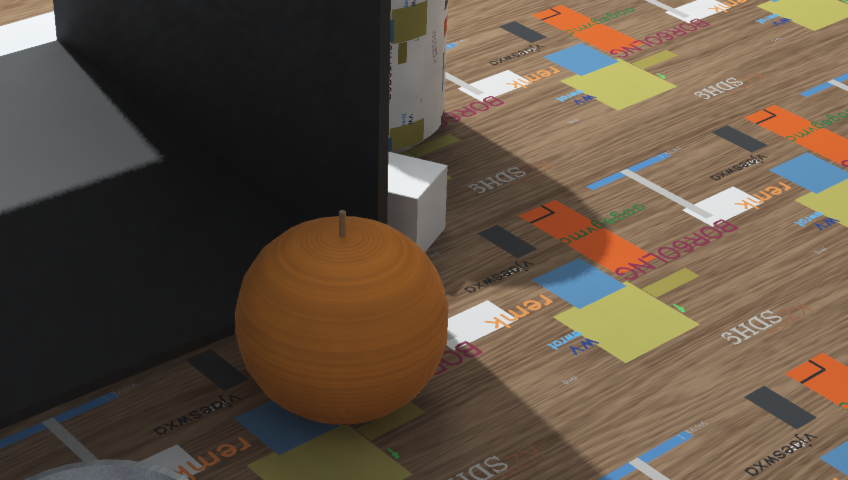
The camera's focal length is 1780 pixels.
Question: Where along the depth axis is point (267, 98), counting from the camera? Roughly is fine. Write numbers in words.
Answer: seventy-nine centimetres

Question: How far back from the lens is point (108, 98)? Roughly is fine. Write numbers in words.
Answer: eighty-nine centimetres

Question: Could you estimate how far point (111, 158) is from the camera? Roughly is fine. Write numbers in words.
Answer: eighty-four centimetres

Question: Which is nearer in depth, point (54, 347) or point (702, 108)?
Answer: point (54, 347)

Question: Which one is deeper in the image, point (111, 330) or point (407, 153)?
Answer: point (407, 153)

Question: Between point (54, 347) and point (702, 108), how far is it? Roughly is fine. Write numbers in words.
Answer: thirty-seven centimetres

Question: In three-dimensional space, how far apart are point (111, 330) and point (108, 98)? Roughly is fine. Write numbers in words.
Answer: twenty-one centimetres

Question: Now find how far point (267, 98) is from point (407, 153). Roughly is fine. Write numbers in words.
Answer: ten centimetres

